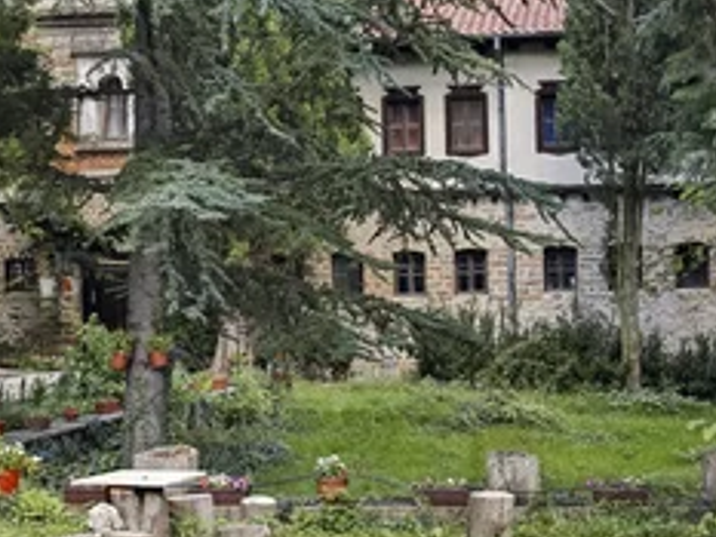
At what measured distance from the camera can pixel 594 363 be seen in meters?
20.5

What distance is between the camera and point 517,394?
59.2ft

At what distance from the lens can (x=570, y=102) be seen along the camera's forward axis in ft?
63.8

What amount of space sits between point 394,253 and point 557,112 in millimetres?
3733

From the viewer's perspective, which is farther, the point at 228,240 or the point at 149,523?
the point at 228,240

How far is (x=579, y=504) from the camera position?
33.1 ft

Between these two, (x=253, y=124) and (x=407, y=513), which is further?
(x=253, y=124)

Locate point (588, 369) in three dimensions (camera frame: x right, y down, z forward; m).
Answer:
(3.59, 1.57, 20.45)

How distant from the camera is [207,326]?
1211 cm

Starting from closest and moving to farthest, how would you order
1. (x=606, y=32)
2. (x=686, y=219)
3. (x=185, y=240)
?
(x=185, y=240) → (x=606, y=32) → (x=686, y=219)

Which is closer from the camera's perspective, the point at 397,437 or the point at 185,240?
the point at 185,240

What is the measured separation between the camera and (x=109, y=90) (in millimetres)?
13216

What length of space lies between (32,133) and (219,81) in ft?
8.37

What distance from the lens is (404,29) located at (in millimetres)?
11944

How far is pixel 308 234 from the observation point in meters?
10.9

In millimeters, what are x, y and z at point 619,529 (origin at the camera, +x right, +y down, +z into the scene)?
(1834, 1829, 9242)

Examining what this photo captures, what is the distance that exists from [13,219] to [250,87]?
4018mm

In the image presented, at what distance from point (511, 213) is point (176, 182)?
11434mm

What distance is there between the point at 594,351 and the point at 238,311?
10222 mm

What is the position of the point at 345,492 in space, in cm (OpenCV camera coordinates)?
(-9, 174, 1037)

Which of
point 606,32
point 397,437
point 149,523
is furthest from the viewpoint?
point 606,32

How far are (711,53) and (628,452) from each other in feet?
21.0

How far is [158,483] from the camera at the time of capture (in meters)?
8.78
